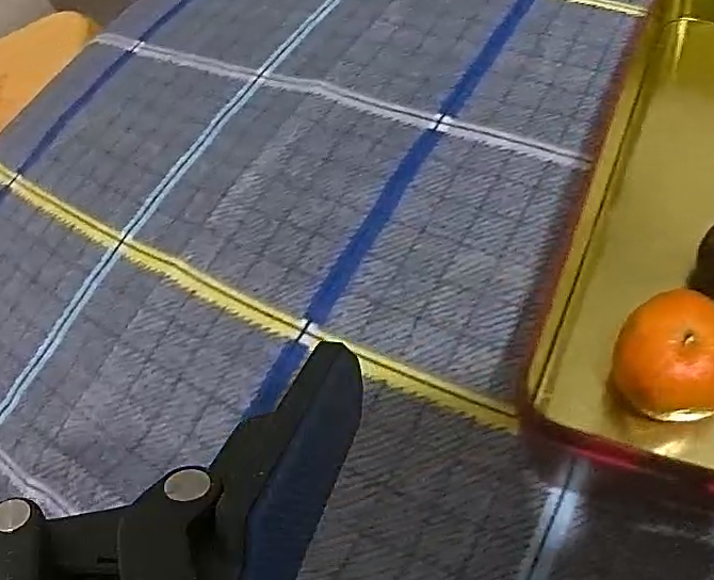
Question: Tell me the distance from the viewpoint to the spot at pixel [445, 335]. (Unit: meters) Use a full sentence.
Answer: Seen from the camera, the spot at pixel [445, 335] lies at a depth of 0.222 m.

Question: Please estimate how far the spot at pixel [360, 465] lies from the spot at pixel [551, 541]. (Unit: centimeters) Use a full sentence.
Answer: As the crow flies, the spot at pixel [360, 465] to the spot at pixel [551, 541] is 6.4 cm.

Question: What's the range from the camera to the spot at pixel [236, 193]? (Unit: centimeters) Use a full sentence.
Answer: The spot at pixel [236, 193] lies at roughly 27.9 cm from the camera.

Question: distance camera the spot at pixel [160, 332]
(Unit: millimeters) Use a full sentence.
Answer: The distance between the lens and the spot at pixel [160, 332] is 252 mm.

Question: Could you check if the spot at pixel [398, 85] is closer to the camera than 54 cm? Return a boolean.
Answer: True

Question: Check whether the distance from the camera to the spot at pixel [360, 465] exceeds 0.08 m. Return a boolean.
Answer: True

